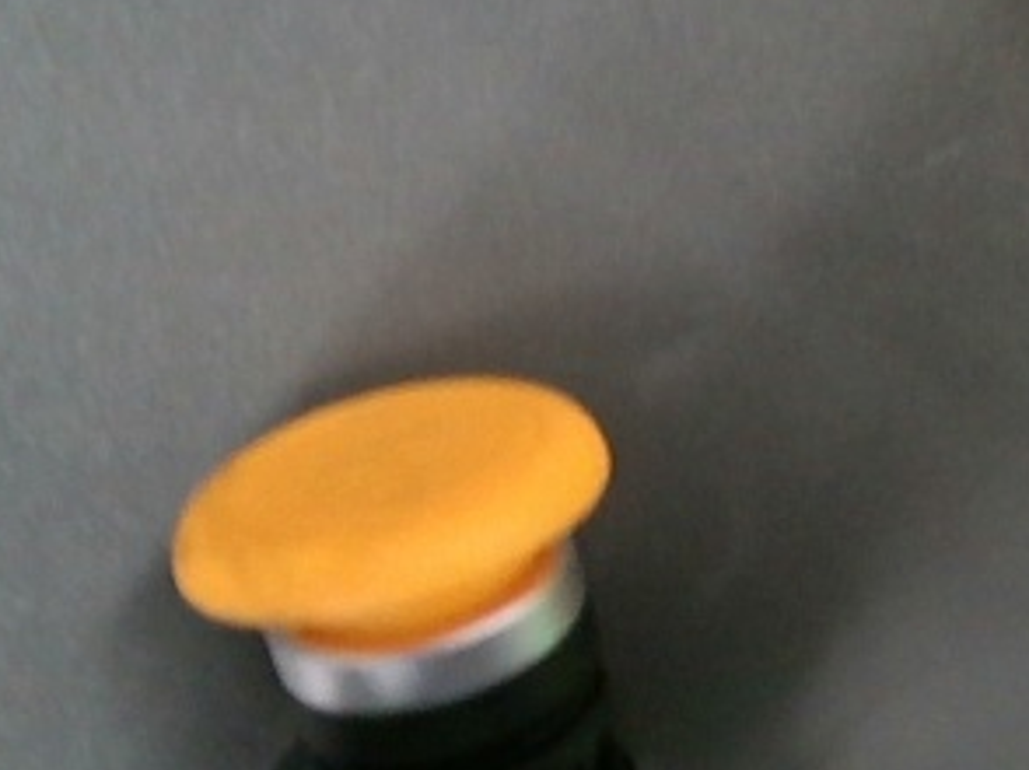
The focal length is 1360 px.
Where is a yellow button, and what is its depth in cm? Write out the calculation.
Location: (404, 512)
Endpoints: (183, 588), (605, 447)
Apparent size = √((605 - 183)² + (588 - 447)²) = 445 px
Physical size ≈ 4.0 cm
Distance from the camera = focal length · physical size / apparent size = 1360 · 4.0 / 445 = 12.2 cm
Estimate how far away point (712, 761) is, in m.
0.161
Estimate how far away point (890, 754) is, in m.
0.165
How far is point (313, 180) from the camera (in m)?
0.129
